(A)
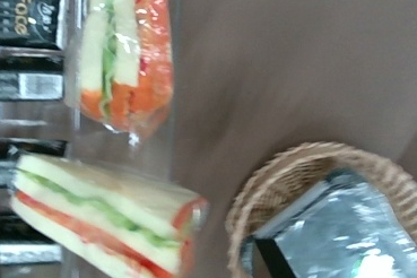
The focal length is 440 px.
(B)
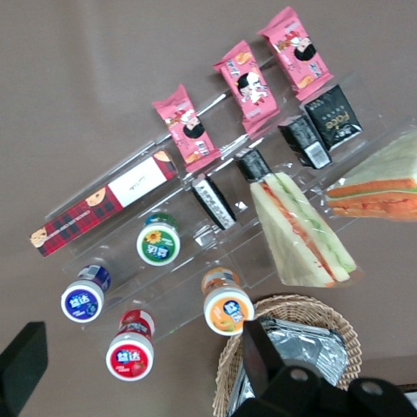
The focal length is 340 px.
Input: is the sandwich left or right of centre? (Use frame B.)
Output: right
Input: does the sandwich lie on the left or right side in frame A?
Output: left
